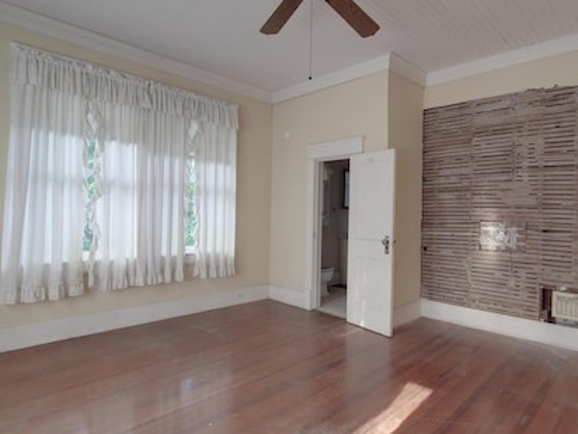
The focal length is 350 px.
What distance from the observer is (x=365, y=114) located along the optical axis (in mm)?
4023

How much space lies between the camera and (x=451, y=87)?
13.2 ft

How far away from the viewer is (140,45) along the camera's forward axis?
3982 mm

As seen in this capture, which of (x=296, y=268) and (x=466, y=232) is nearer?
(x=466, y=232)

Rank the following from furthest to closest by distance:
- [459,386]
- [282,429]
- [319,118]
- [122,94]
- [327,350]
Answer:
1. [319,118]
2. [122,94]
3. [327,350]
4. [459,386]
5. [282,429]

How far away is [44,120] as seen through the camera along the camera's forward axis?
11.4 feet

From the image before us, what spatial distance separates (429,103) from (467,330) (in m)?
2.76

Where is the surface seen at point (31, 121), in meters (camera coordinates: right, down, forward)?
(-2.33, -0.88, 3.41)

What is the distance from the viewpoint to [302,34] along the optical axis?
3.41m

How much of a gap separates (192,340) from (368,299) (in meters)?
1.90

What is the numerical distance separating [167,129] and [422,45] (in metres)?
3.04

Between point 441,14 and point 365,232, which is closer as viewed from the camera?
point 441,14

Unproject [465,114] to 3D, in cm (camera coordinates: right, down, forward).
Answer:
(210, -121, 388)

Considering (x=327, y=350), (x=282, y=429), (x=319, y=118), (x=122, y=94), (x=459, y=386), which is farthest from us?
(x=319, y=118)

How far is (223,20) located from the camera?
10.8 ft

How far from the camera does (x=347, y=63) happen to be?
4.04 metres

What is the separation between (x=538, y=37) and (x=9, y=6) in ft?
16.4

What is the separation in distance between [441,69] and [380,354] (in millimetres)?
3374

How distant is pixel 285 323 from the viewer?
13.4 feet

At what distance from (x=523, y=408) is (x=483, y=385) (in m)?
0.33

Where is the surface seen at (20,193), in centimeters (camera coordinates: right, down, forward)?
(-238, -22, 336)

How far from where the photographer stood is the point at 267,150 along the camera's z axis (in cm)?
529

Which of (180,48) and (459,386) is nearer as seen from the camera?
(459,386)
